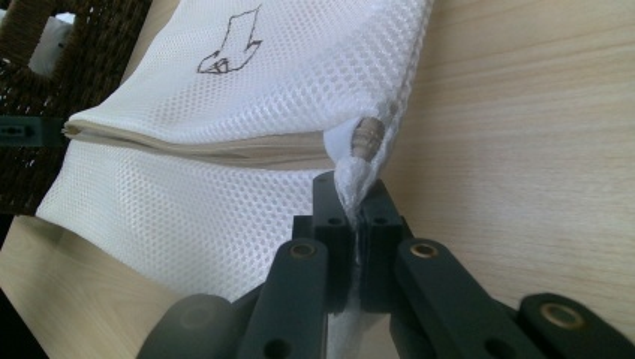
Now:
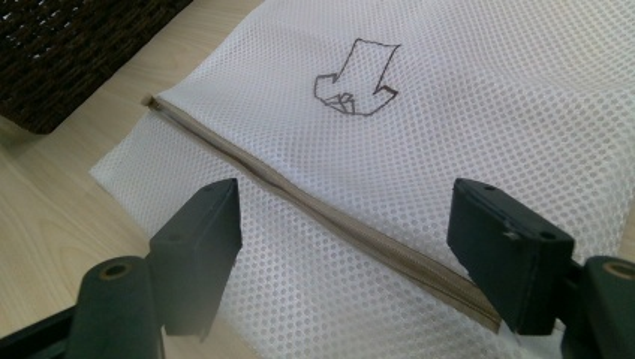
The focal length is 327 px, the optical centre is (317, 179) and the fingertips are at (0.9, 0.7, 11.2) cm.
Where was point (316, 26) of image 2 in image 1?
[201, 21]
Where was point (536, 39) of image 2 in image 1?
out of view
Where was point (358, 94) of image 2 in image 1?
[231, 56]
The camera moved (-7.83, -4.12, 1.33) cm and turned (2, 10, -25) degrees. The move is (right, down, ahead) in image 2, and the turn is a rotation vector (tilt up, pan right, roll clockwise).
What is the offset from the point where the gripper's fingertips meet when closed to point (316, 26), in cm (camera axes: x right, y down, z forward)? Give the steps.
In image 1: (201, 21)
Lens distortion: small
With the camera's turn undone = (201, 21) rotated by (-2, -10, 25) degrees = (218, -22)
Shift in x = 218 - 316 = -98 px
Pixels from centre = 218 - 317 = -99 px
Depth = (focal length * move right - pixels from centre * move ahead) / shift = (327 * (-7.83) - (-99) * 1.33) / (-98) = (-2560.41 - (-131.67)) / (-98) = -2428.74 / (-98) = 24.8 cm
Right of the camera = (x - centre x) * depth / focal length = (316 - 317) * 24.8 / 327 = -0.1 cm
Down from the camera = (y - centre y) * depth / focal length = (26 - 179) * 24.8 / 327 = -11.6 cm
Offset = (right, down, depth) - fingertips = (-0.1, -11.6, 24.8) - (0.9, 0.7, 11.2) = (-1.0, -12.3, 13.6) cm
Between the fingers? no
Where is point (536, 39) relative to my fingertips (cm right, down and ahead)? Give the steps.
In image 1: out of view, so can't triangulate
Depth by eye ≈ 18.8 cm
Right of the camera ≈ 12.8 cm
Down from the camera ≈ -8.1 cm
Offset = (right, down, depth) - fingertips = (12.8, -8.1, 18.8) - (0.9, 0.7, 11.2) = (11.9, -8.8, 7.6) cm
Between the fingers? no
